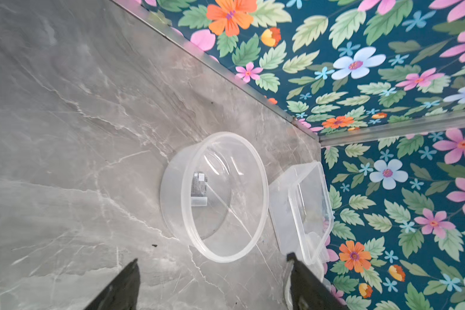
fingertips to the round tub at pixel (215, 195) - 0.249 m
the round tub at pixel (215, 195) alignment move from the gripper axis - 0.006 m left / 0.120 m down
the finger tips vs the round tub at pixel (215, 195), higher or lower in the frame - lower
